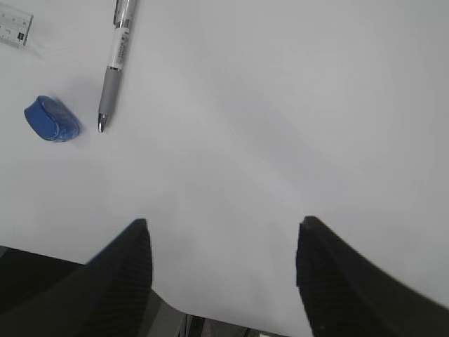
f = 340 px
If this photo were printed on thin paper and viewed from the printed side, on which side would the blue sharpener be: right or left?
left
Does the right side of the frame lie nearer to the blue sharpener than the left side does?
no
